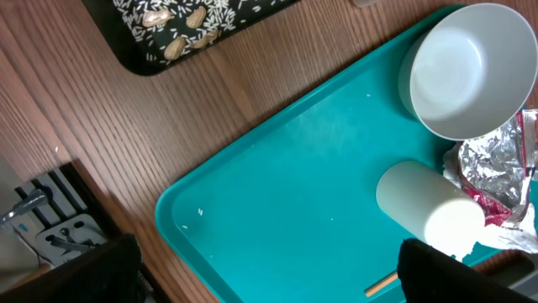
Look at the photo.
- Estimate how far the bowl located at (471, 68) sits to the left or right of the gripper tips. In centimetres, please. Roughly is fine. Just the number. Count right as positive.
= 21
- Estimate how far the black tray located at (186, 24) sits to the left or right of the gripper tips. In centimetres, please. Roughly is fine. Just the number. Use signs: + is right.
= -8
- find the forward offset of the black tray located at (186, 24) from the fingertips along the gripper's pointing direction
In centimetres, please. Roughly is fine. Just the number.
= 22
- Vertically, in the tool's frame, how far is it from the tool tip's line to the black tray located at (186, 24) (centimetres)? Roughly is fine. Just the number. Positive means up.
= 7
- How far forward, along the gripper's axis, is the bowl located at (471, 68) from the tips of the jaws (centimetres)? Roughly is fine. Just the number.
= 23
